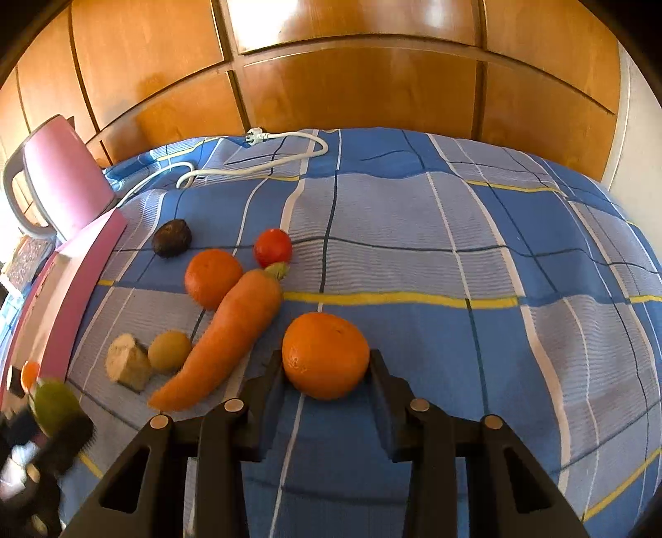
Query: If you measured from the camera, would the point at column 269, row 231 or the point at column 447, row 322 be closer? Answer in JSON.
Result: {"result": "point at column 447, row 322"}
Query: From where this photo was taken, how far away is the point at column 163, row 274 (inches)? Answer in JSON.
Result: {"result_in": 7.5}
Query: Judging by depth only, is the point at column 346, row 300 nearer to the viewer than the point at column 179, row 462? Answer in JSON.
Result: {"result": false}
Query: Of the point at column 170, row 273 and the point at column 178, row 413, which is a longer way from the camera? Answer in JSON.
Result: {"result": "point at column 170, row 273"}
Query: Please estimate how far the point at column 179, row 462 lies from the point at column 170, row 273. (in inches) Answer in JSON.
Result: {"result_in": 6.7}
